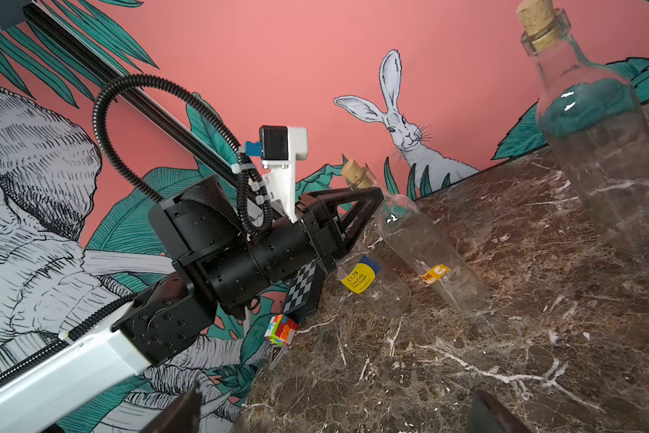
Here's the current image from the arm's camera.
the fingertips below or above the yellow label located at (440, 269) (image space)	below
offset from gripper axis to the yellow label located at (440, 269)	145 mm right / 123 mm down
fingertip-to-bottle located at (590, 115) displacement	211 mm right / 65 mm up / 195 mm forward
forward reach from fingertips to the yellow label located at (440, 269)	273 mm
